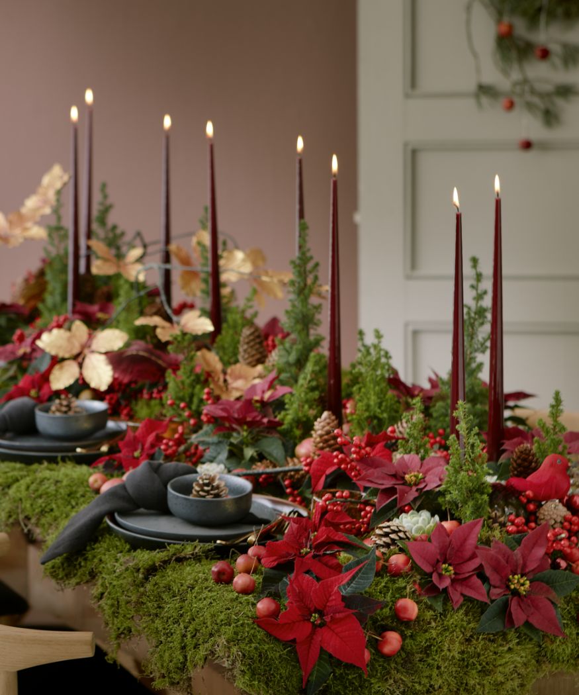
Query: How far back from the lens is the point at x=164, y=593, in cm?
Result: roughly 149.7 centimeters
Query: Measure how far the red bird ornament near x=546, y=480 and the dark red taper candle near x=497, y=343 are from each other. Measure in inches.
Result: roughly 8.5 inches
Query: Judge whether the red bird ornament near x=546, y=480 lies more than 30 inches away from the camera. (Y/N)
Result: Y
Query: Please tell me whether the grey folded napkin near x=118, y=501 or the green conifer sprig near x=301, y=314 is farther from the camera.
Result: the green conifer sprig
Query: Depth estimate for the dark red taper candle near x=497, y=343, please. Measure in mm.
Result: roughly 1656 millimeters
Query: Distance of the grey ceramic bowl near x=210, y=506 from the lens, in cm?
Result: roughly 161.7 centimeters
